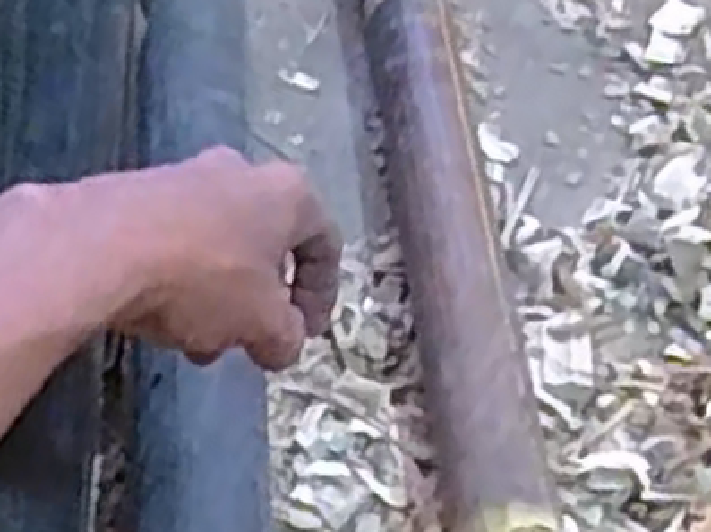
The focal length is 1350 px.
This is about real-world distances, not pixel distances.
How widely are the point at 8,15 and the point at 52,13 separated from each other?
0.063 feet

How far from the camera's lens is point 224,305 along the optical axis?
395mm

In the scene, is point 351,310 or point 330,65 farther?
point 330,65

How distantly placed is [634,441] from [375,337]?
0.164 metres

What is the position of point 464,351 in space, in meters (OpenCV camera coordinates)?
(0.059, 0.047, 0.740)

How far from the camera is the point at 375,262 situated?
0.856 metres

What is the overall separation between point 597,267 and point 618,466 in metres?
0.136

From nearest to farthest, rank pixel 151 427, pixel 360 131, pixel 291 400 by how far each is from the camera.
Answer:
pixel 151 427 < pixel 291 400 < pixel 360 131

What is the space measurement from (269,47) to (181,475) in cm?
38.4

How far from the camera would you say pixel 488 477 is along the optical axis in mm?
698

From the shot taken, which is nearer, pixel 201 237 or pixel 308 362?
pixel 201 237

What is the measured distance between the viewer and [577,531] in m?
0.738

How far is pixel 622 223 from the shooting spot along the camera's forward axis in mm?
862

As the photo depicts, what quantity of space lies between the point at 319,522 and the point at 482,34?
396 mm

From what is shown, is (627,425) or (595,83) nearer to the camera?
(627,425)

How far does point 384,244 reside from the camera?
34.08 inches

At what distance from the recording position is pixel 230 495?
2.248 ft

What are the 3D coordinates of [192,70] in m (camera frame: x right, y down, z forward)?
(-0.104, -0.125, 0.859)

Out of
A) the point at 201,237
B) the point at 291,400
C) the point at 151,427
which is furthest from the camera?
the point at 291,400

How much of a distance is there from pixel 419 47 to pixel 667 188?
0.183 metres

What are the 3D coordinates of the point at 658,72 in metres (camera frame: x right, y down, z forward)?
(0.210, -0.134, 0.942)

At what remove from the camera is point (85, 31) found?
59.9 centimetres

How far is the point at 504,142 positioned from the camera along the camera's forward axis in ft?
2.995
